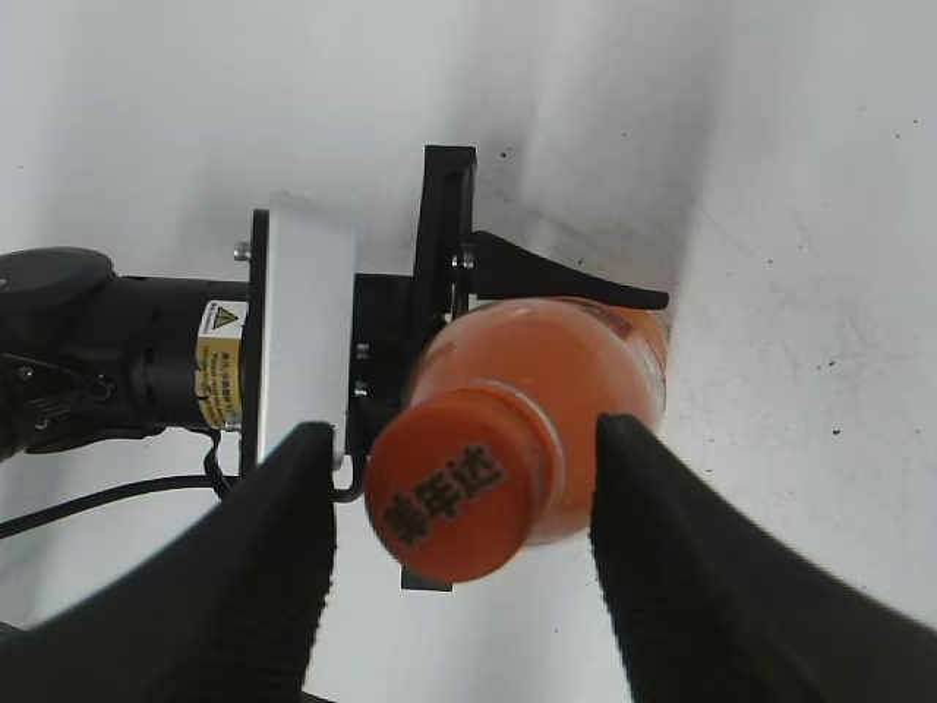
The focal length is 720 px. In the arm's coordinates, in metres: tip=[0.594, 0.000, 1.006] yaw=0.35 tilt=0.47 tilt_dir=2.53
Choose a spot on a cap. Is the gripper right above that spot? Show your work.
Cap: at (451, 491)
Spot straight below the gripper: (465, 476)
Error right in the image ≈ 0.002 m
Error up in the image ≈ 0.002 m
Image right, in the arm's axes = (cos(yaw), sin(yaw)) = (cos(0.35), sin(0.35)) = (0.939, 0.343)
Image up, in the arm's axes = (-sin(yaw), cos(yaw)) = (-0.343, 0.939)
Move = error right × image right + error up × image up = 0.002 × (0.939, 0.343) + 0.002 × (-0.343, 0.939) = (0.001, 0.003) m
Target = tip + move = (0.594, 0.000) + (0.001, 0.003) = (0.595, 0.003) m
Length of the move = √(0.001² + 0.003²) = 0.003 m
Lined up (within 0.02 m)? 0.003 < 0.02, so yes
